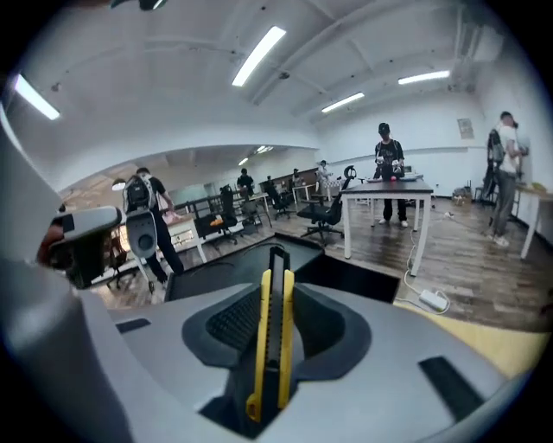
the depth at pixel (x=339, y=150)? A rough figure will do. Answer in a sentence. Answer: The range from the camera to pixel (x=339, y=150) is 4.1 metres.
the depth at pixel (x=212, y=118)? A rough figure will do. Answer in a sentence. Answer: The range from the camera to pixel (x=212, y=118) is 2.4 metres.
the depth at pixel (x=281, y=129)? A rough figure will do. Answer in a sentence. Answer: The range from the camera to pixel (x=281, y=129) is 3.5 metres.
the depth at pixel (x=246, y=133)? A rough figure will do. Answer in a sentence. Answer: The range from the camera to pixel (x=246, y=133) is 3.0 metres.
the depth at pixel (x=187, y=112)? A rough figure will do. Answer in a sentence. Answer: The range from the camera to pixel (x=187, y=112) is 2.1 metres.
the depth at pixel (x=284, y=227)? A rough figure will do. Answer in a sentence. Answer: The range from the camera to pixel (x=284, y=227) is 2.8 metres.
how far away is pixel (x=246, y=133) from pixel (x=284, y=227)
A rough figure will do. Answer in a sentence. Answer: A straight line from pixel (x=284, y=227) to pixel (x=246, y=133) would be 2.6 metres long.
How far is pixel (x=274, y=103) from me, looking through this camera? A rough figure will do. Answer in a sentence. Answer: Relative to the camera, pixel (x=274, y=103) sits at a depth of 3.1 metres.
